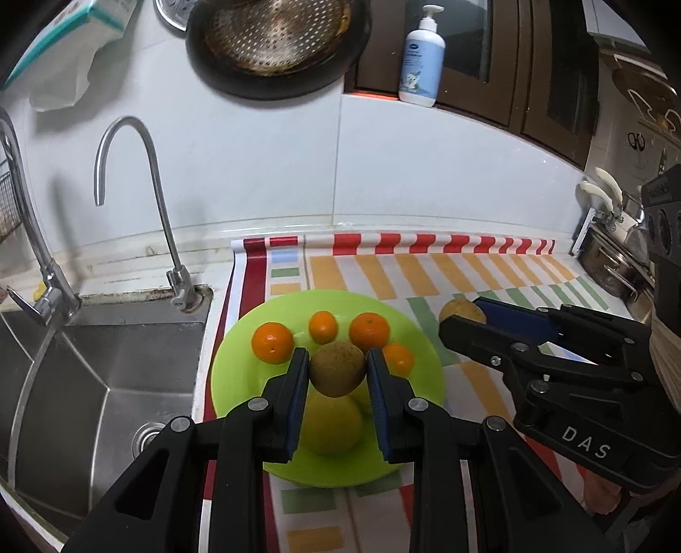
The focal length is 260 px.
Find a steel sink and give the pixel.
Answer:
[107, 366]

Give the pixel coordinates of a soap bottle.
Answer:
[422, 63]

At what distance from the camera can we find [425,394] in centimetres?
21.8

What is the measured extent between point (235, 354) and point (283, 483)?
129 millimetres

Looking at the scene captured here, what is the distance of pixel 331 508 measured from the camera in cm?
14.8

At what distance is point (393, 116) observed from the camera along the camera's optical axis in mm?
304

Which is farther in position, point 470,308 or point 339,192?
point 339,192

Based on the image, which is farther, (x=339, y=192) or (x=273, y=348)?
(x=339, y=192)

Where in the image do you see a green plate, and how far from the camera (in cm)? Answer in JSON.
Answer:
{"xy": [238, 362], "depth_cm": 22.9}

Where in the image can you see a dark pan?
(277, 43)

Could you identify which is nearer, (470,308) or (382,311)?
(470,308)

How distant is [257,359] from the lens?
24.1 centimetres

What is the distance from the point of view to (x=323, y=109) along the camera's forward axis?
285 millimetres

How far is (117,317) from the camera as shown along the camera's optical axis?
29.3cm

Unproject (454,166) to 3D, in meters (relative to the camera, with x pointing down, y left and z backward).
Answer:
(-0.202, -0.194, -0.367)

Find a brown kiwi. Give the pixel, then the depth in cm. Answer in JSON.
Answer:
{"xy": [337, 369], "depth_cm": 10.8}

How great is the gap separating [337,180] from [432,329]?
0.799 feet

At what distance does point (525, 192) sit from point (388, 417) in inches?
22.26

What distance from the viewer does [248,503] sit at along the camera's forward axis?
4.1 cm

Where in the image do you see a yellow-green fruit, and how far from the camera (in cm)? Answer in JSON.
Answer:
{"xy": [330, 425], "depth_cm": 16.7}

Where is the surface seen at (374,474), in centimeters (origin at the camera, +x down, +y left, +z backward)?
(13.6, -2.7, -15.6)

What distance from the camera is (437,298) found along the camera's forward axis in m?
0.35

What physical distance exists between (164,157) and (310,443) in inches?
15.24
